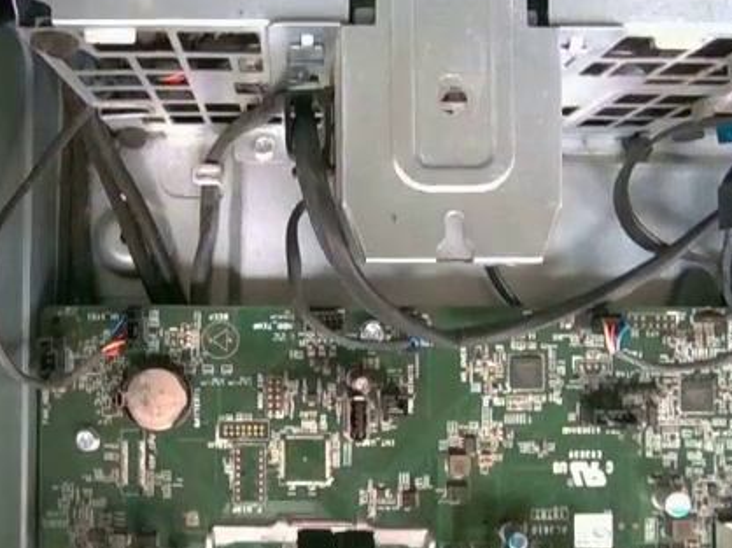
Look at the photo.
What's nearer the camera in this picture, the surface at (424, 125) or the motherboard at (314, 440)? The nearer one is the surface at (424, 125).
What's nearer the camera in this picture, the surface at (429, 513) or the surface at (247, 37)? The nearer one is the surface at (247, 37).
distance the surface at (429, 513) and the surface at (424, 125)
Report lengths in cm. 13.7 cm or so.
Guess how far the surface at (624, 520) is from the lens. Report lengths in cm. Maybe 24.0 cm.
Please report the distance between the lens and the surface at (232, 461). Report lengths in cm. Looks like 22.6 cm.
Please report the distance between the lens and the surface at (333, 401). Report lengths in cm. Roughly 23.1 cm.
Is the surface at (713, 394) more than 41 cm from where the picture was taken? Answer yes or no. No.
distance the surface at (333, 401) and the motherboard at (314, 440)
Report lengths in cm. Approximately 1.4 cm.
